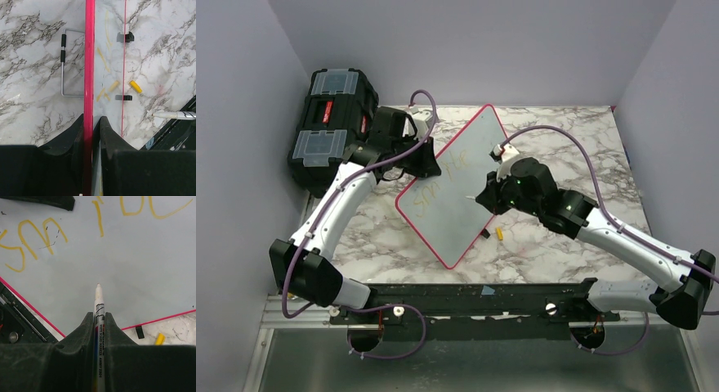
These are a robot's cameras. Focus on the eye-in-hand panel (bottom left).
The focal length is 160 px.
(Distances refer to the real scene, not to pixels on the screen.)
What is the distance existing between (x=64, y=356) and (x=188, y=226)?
229 millimetres

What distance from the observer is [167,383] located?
29mm

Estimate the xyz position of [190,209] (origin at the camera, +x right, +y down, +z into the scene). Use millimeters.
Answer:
(112, -103, 186)

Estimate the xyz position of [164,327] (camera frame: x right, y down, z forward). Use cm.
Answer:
(14.3, 7.3, 33.5)

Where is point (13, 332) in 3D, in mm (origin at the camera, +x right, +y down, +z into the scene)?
(-234, 107, 457)

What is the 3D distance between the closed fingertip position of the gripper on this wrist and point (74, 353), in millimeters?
106

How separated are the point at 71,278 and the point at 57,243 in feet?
0.196

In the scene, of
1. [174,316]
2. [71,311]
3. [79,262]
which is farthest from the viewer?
[174,316]

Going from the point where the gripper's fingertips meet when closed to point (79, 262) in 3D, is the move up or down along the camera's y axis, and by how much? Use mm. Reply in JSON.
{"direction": "up", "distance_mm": 65}

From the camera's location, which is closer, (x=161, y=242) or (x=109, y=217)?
(x=109, y=217)

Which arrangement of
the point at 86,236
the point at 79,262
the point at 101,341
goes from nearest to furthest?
the point at 101,341
the point at 86,236
the point at 79,262

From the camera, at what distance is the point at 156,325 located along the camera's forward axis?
1.121 feet

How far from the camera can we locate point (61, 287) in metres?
0.263

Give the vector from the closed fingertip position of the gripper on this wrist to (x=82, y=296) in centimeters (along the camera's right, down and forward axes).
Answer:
(-3.0, -1.6, 13.0)

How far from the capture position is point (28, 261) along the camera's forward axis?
0.745 feet

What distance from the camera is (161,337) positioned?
32.8 cm

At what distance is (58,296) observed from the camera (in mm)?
276

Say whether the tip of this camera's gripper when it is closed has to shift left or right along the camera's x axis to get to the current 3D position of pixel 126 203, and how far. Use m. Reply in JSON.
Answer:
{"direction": "right", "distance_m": 0.029}

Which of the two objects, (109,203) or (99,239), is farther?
(99,239)

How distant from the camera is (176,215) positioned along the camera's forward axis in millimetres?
190

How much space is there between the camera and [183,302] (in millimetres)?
301

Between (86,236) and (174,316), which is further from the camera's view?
(174,316)

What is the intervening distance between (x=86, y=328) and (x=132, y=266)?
16.3 cm

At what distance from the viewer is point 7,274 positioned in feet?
0.790

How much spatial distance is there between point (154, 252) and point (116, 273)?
6.4 centimetres

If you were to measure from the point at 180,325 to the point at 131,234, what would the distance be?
0.229m

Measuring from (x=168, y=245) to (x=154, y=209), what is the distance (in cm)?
5.7
